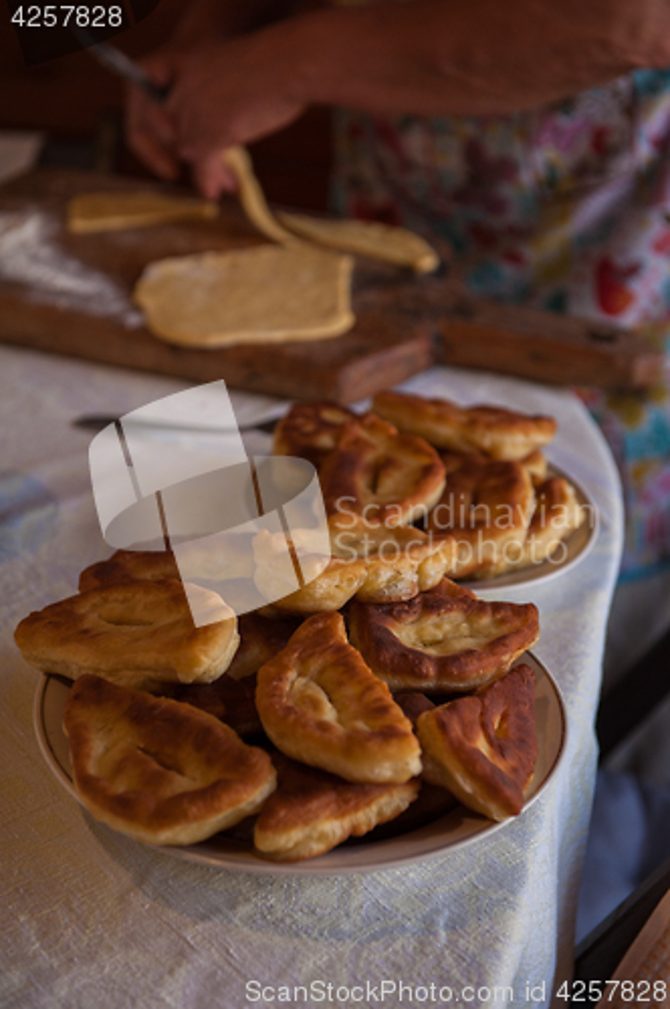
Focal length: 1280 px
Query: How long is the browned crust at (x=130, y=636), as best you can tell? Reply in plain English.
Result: Somewhere around 110 mm.
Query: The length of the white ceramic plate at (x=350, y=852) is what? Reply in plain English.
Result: I'd guess 211 mm.
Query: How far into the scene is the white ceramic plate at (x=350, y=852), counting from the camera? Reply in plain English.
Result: It's roughly 560 mm from the lens.
